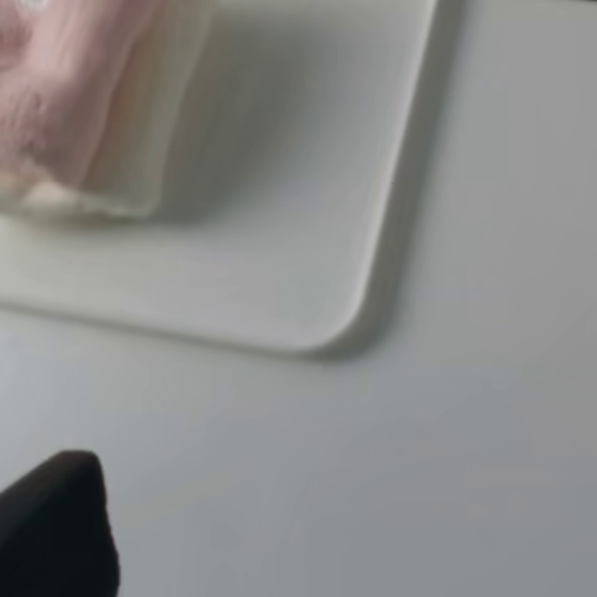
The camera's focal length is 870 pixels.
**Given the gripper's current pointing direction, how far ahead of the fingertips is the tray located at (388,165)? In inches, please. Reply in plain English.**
The fingertips would come level with the tray located at (388,165) after a forward move of 13.7 inches.

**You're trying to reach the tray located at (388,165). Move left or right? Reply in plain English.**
The side of the gripper that the tray located at (388,165) is on is the left.

